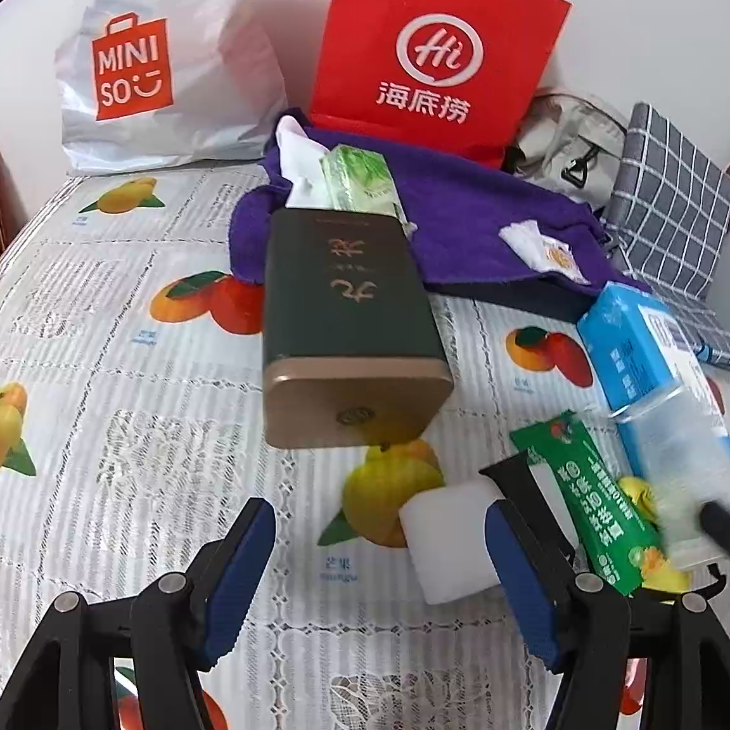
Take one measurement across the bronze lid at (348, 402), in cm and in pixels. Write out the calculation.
Real span ~ 7.9 cm
Edge pixels: (264, 403), (444, 401)
Span in pixels = sqrt((444 - 264)**2 + (403 - 401)**2) = 180 px
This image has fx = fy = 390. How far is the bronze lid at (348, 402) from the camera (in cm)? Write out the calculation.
Depth = focal length * real span / span in pixels = 390 * 7.9 / 180 = 17.1 cm
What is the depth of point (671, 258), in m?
0.391
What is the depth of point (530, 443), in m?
0.228
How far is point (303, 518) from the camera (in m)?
0.175
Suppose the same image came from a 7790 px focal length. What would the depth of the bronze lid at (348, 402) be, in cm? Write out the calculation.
Depth = focal length * real span / span in pixels = 7790 * 7.9 / 180 = 341.9 cm
